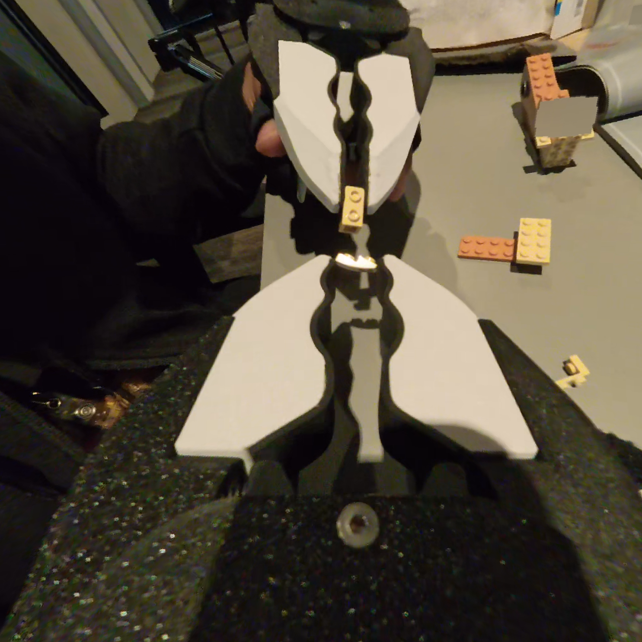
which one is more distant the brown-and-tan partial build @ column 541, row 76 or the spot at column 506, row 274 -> the brown-and-tan partial build @ column 541, row 76
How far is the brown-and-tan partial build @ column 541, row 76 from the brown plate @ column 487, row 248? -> 145 millimeters
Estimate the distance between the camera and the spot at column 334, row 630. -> 45 millimeters
